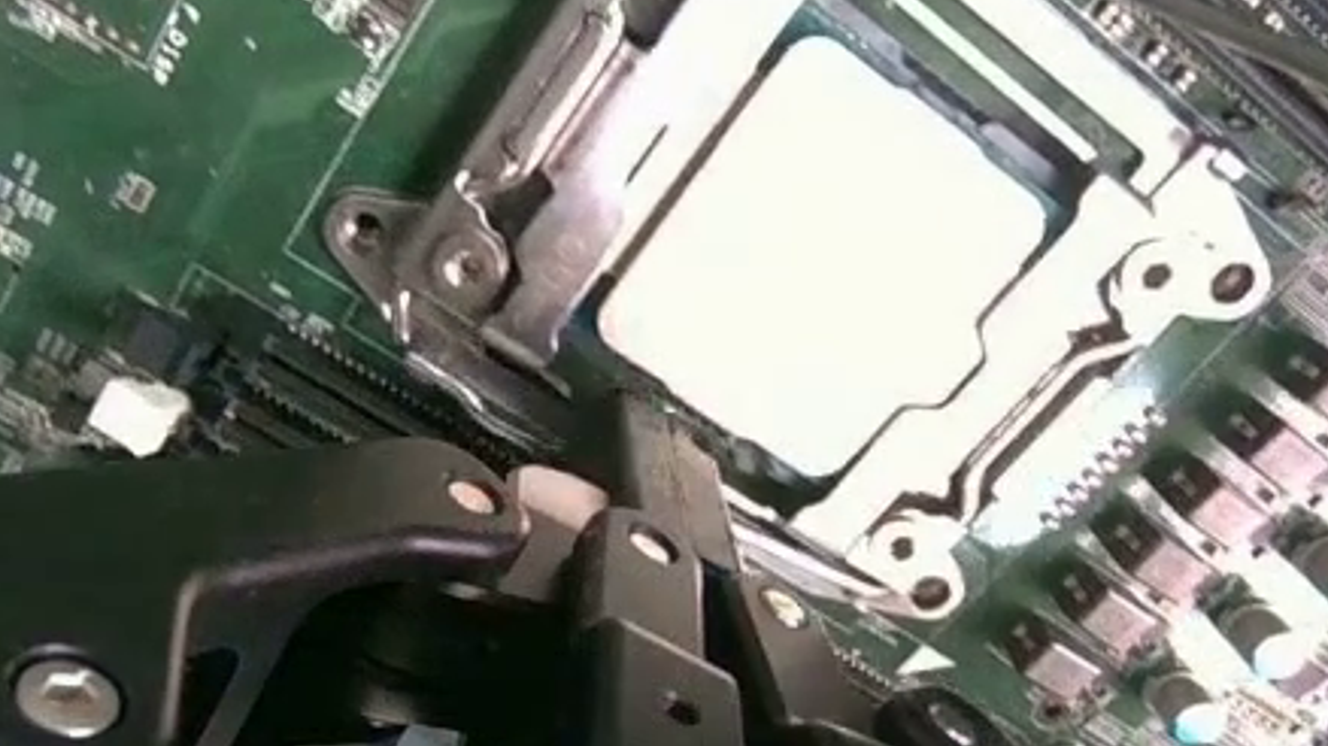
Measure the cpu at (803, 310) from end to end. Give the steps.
True span ≈ 4.4 cm
Endpoints: (722, 423), (943, 119)
Apparent span = sqrt((943 - 722)^2 + (423 - 119)^2) = 376 px
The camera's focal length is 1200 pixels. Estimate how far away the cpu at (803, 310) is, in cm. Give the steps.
Distance = focal length * true span / apparent span = 1200 * 4.4 / 376 = 14.0 cm
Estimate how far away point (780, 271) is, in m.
0.144
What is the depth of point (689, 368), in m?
0.150
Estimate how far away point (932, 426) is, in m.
0.156
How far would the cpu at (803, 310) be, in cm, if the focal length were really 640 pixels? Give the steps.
Distance = focal length * true span / apparent span = 640 * 4.4 / 376 = 7.5 cm
